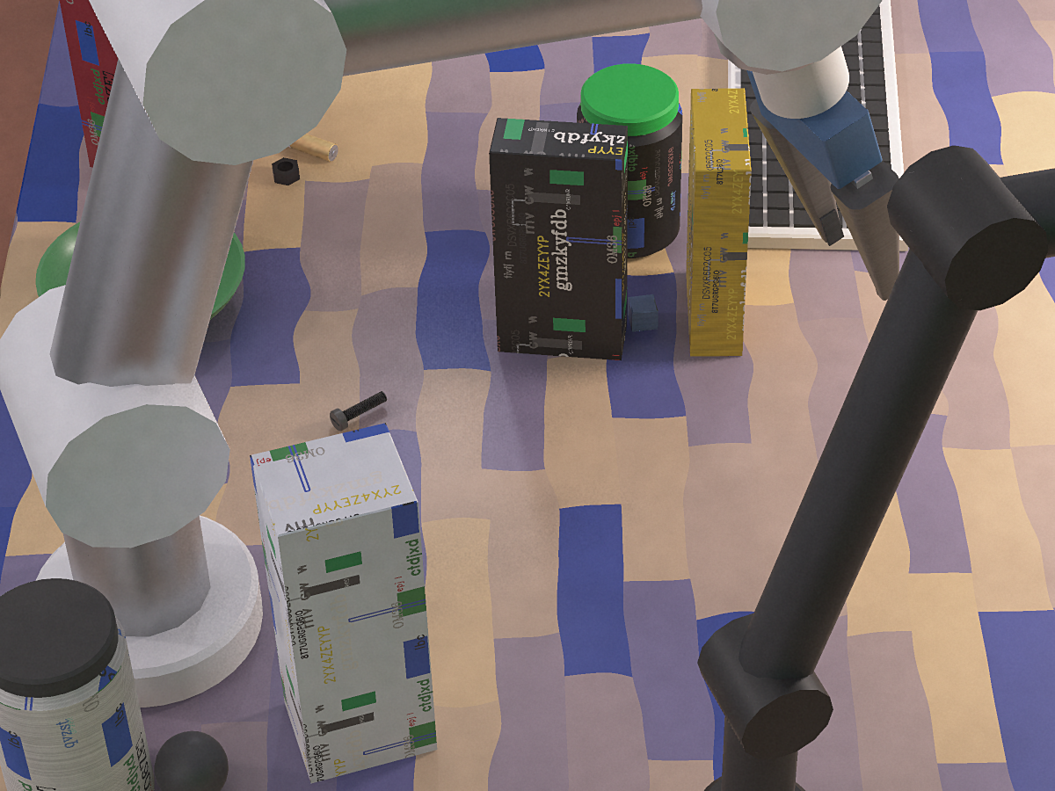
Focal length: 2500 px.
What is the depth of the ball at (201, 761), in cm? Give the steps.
Physical size ≈ 4.1 cm
Edge pixels: (155, 761), (227, 761)
Size in pixels = 227 - 155 = 72 px
Depth = focal length × physical size / size in pixels = 2500 × 4.1 / 72 = 142.4 cm
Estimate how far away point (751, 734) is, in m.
1.302
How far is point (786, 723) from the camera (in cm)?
130.7
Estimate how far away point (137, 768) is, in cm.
142.5
